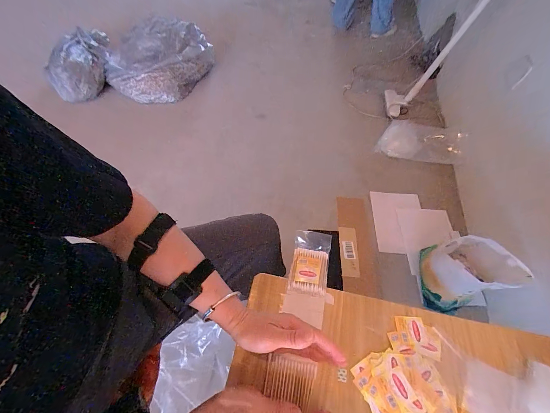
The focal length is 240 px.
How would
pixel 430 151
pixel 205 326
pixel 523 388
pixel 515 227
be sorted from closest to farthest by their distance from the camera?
pixel 523 388
pixel 205 326
pixel 515 227
pixel 430 151

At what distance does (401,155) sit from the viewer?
202.2cm

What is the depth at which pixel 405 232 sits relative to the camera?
1496 mm

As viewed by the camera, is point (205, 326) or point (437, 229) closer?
point (205, 326)

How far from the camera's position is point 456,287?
34.12 inches

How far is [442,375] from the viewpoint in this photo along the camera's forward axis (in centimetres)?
35.8

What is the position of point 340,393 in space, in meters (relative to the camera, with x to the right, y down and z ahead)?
(0.094, 0.268, 0.346)

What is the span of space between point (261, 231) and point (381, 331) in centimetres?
29.8

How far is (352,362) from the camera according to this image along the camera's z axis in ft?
1.204

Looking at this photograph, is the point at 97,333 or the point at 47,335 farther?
the point at 97,333

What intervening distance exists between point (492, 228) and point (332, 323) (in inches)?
64.52

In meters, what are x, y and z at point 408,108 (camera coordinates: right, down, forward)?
(1.259, -0.924, 2.295)

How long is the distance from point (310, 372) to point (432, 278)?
0.809 meters

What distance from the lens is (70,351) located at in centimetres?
27.2

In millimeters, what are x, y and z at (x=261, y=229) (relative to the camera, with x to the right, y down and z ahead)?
(-32, 55, 560)

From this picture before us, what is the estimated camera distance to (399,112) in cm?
229.6

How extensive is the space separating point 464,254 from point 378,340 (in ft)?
2.924

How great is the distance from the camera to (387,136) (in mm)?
2172

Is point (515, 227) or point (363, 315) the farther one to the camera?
point (515, 227)

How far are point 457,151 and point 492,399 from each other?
68.70 inches

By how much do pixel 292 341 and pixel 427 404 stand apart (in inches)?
8.50

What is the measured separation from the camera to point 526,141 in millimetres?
1258

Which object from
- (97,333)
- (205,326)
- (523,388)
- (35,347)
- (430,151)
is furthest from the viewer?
(430,151)
